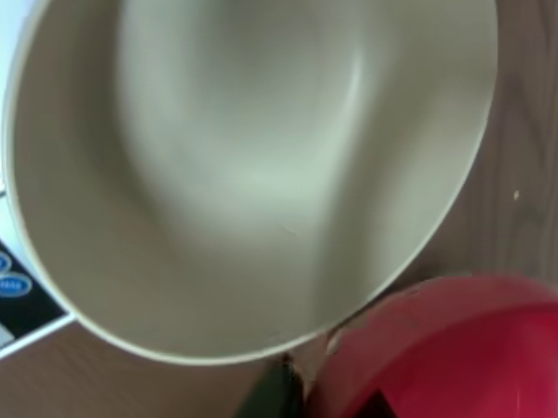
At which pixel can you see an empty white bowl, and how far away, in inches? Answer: (x=259, y=140), 9.1 in
